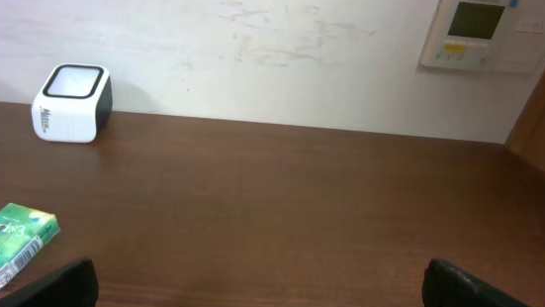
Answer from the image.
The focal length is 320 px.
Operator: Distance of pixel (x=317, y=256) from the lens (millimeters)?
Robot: It's roughly 337 millimeters from the lens.
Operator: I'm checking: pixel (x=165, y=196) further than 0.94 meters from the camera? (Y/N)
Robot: N
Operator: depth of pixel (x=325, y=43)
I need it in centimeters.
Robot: Approximately 59.3 centimeters.
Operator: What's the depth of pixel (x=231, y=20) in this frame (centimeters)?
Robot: Pixel (x=231, y=20) sits about 55.7 centimeters away.
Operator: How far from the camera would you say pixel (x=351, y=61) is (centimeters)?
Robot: About 61.6 centimeters.
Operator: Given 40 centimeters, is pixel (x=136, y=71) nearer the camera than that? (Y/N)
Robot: N
